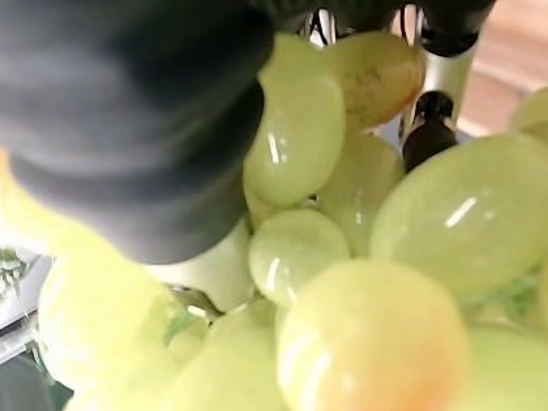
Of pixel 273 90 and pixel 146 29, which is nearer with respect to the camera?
pixel 146 29

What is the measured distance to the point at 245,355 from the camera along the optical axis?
0.286 ft

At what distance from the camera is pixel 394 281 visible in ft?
0.224

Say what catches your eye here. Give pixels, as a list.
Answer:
- grapes (418,294)

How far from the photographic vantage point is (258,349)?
0.088m

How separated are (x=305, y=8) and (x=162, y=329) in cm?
7.6

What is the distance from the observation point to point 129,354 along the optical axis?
9.8cm

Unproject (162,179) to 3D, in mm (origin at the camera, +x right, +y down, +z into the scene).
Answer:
(-16, -4, 62)

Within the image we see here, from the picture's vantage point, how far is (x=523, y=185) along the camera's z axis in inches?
2.58

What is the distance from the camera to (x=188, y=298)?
0.089 metres

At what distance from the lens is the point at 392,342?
0.061m

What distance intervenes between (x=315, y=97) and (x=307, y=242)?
0.029 meters

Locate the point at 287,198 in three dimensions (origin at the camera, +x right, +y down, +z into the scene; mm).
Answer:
(3, -1, 88)

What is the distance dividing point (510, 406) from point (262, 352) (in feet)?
0.156

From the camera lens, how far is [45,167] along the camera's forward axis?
0.061m

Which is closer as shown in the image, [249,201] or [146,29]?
[146,29]

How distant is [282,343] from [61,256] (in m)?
0.058
